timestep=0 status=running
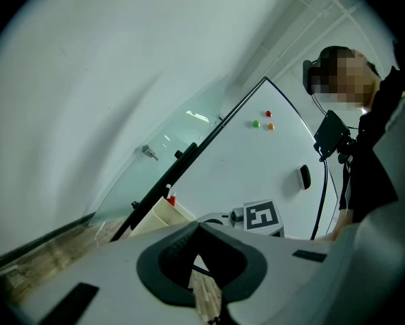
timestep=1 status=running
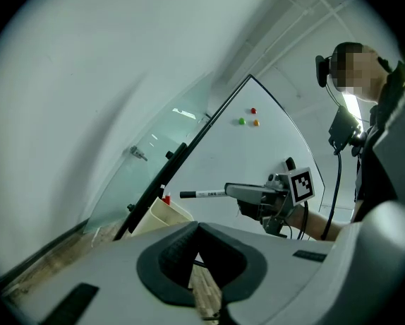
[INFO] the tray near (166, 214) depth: 9.5 in
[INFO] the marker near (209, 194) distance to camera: 9.2 in
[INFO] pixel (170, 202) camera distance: 11.7 in
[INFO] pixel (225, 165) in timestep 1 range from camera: 14.1 in
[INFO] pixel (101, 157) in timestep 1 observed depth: 21.0 in
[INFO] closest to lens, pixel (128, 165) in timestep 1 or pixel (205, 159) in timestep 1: pixel (205, 159) in timestep 1
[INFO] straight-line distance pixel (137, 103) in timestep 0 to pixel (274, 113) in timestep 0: 26.8 in
